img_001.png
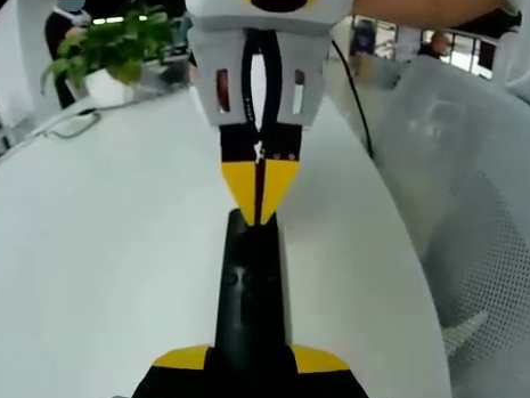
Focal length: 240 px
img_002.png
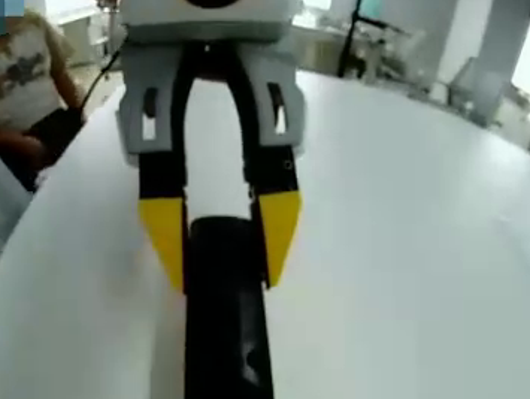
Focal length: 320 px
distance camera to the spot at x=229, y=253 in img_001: 6.1 in.
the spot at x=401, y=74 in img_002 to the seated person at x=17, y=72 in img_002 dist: 91.2 in.
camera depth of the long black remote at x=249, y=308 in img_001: 4.8 in.
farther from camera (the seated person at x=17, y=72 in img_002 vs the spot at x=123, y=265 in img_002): The seated person at x=17, y=72 in img_002.
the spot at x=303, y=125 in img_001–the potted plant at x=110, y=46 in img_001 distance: 22.7 in.
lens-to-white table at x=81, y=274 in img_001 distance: 5.9 in.
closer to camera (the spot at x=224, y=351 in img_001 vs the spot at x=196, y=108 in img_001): The spot at x=224, y=351 in img_001.
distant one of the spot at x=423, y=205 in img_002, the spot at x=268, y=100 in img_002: The spot at x=423, y=205 in img_002.
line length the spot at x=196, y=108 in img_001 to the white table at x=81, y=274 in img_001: 14.9 in.
